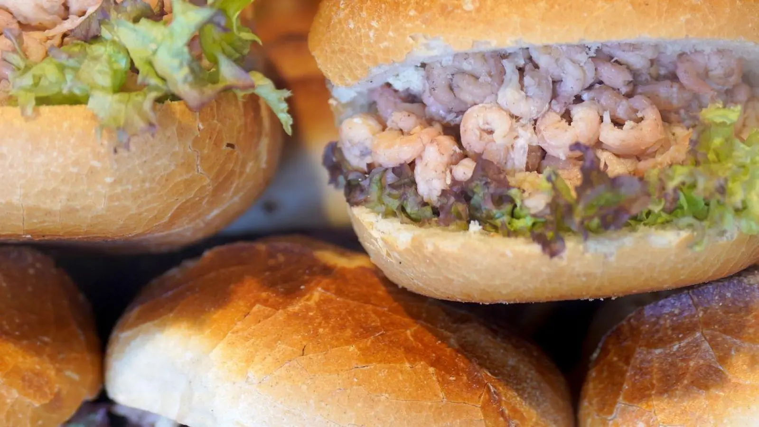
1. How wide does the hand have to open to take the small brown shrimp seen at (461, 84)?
1.0 cm
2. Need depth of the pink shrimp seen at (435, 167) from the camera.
19.2 cm
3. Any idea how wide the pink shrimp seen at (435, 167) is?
0.8 cm
